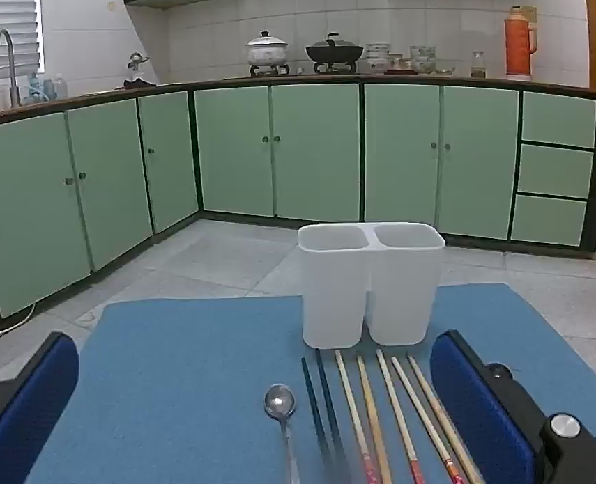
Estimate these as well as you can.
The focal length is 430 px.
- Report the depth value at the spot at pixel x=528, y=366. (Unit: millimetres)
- Around 402 millimetres
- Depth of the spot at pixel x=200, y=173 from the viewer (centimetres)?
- Around 232.1 centimetres
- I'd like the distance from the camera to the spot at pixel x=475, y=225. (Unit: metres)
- Around 1.864 metres
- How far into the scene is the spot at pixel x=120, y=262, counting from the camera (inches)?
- Around 73.2 inches
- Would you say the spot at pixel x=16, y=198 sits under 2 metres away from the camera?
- Yes
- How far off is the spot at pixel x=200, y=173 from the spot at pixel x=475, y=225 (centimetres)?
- Around 146.9 centimetres
